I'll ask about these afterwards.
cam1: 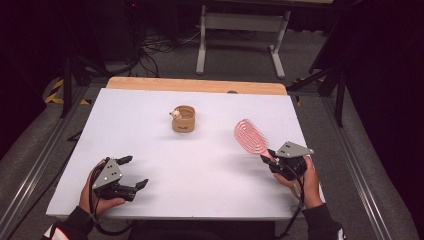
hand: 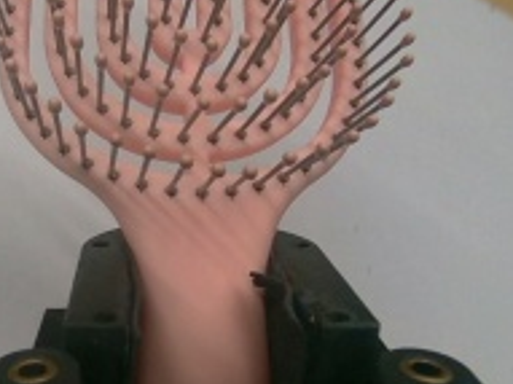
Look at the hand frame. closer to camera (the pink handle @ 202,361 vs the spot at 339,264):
pink handle @ 202,361
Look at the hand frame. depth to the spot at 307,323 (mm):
77
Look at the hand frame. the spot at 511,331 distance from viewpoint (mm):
216
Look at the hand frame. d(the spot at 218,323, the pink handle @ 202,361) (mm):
6
